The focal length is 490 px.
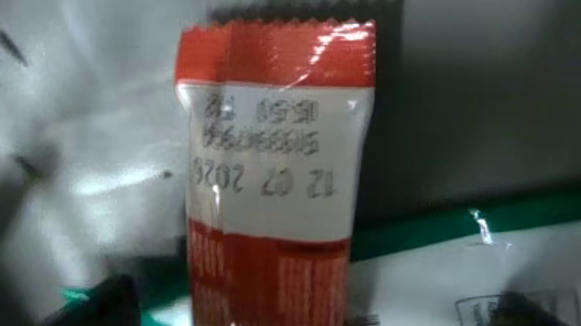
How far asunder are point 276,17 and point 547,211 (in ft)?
0.194

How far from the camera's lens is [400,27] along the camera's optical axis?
81mm

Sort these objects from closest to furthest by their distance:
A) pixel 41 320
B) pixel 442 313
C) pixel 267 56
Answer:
1. pixel 267 56
2. pixel 442 313
3. pixel 41 320

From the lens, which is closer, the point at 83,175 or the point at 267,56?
the point at 267,56

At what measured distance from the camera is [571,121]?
0.082 metres

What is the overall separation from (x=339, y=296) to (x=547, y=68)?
0.053m

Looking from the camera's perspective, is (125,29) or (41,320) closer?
(125,29)

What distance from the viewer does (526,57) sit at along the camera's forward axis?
0.079 metres

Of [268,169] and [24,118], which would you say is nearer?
[268,169]

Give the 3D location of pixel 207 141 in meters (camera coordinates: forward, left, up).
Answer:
(0.079, 0.013, 0.004)

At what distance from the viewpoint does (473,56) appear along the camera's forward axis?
8.0 centimetres

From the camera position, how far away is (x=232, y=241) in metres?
0.082

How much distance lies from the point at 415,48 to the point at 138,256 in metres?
0.072

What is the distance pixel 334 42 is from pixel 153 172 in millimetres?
49

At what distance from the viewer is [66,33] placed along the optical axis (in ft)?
0.305

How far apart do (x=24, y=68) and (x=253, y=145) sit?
2.11 inches

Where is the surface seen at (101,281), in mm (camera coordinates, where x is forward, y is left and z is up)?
(111, 42, -27)

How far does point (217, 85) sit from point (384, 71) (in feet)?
0.095

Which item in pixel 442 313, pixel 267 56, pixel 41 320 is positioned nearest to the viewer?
pixel 267 56

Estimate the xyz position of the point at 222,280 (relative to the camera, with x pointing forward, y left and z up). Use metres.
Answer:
(0.085, 0.012, -0.020)

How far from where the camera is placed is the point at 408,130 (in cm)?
8.7

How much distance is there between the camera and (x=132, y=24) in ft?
0.296

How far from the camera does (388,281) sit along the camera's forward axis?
0.094m
